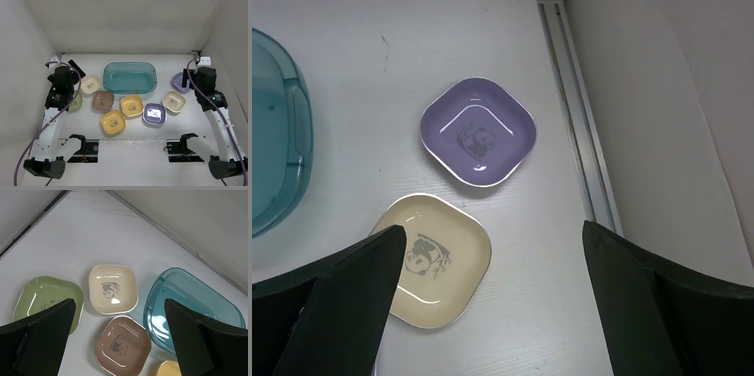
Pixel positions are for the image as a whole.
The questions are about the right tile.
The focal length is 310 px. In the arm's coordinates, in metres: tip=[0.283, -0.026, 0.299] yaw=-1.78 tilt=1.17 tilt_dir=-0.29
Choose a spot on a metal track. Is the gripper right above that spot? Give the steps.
Metal track: pixel (577, 125)
Spot straight below the gripper: (460, 264)
Offset right in the image ≈ 0.185 m
Offset up in the image ≈ 0.223 m
Image right, in the arm's axes = (cos(yaw), sin(yaw)) = (cos(-1.78), sin(-1.78)) = (-0.208, -0.978)
Image up, in the arm's axes = (-sin(yaw), cos(yaw)) = (0.978, -0.208)
Move = offset right × image right + offset up × image up = 0.185 × (-0.208, -0.978) + 0.223 × (0.978, -0.208) = (0.180, -0.227) m
Goal = tip + move = (0.283, -0.026) + (0.180, -0.227) = (0.463, -0.253) m
Length of the move = √(0.180² + (-0.227)²) = 0.290 m
Lined up (within 0.02 m)? 0.290 ≥ 0.02, so no
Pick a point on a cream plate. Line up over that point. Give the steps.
Cream plate: pixel (436, 262)
Spot straight below the gripper: (460, 264)
Offset right in the image ≈ -0.032 m
Offset up in the image ≈ 0.000 m
Image right, in the arm's axes = (cos(yaw), sin(yaw)) = (cos(-1.78), sin(-1.78)) = (-0.208, -0.978)
Image up, in the arm's axes = (-sin(yaw), cos(yaw)) = (0.978, -0.208)
Move = offset right × image right + offset up × image up = -0.032 × (-0.208, -0.978) + 0.000 × (0.978, -0.208) = (0.007, 0.031) m
Goal = tip + move = (0.283, -0.026) + (0.007, 0.031) = (0.290, 0.005) m
Length of the move = √(0.007² + 0.031²) = 0.032 m
Lined up before moving (within 0.02 m)? 0.032 ≥ 0.02, so no
